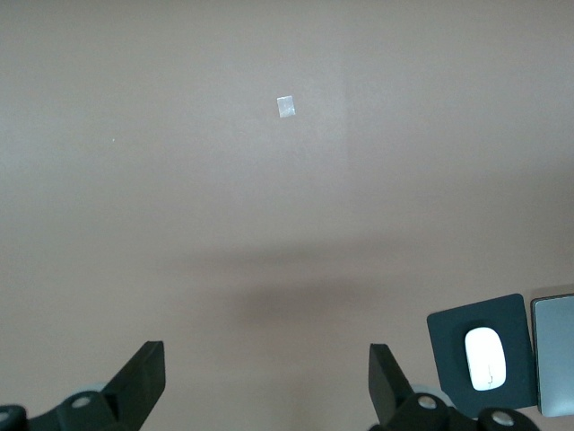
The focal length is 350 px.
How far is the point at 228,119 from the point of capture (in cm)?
53.8

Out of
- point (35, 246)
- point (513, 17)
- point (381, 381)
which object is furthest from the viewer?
point (35, 246)

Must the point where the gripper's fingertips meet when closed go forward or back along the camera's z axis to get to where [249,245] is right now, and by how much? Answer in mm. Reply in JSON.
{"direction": "forward", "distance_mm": 405}

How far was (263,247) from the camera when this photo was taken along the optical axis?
1.866ft

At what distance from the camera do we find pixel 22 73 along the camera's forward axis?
1.751ft

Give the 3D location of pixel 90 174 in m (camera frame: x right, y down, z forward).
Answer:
(-0.322, -0.072, 0.556)

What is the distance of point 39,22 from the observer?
20.52 inches

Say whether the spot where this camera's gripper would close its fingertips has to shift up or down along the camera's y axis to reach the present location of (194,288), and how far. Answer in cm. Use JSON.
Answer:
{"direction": "down", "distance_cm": 5.4}

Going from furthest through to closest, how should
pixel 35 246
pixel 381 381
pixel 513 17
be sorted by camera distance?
pixel 35 246, pixel 513 17, pixel 381 381

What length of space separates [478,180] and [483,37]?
21.2 cm

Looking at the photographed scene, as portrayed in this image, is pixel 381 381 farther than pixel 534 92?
No

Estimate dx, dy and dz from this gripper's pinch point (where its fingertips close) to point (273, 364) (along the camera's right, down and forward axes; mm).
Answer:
(-19, 188, 437)

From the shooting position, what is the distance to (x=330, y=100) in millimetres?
530

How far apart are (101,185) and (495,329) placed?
690 mm

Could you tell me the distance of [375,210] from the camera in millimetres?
556

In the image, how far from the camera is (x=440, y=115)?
530mm

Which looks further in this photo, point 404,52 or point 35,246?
point 35,246

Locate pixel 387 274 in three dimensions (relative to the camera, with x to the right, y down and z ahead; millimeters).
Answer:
(160, 90, 571)

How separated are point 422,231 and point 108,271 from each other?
1.718ft

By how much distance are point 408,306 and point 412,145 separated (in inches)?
10.34

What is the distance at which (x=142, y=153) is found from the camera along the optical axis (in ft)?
1.802

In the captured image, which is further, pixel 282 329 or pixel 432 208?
pixel 282 329

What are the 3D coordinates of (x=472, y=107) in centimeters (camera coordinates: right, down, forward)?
(27.9, -17.1, 52.7)

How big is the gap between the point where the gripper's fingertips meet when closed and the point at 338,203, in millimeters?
410

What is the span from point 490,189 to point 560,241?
0.482 feet

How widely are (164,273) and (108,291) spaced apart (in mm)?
103

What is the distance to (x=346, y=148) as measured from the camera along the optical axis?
54.2 cm
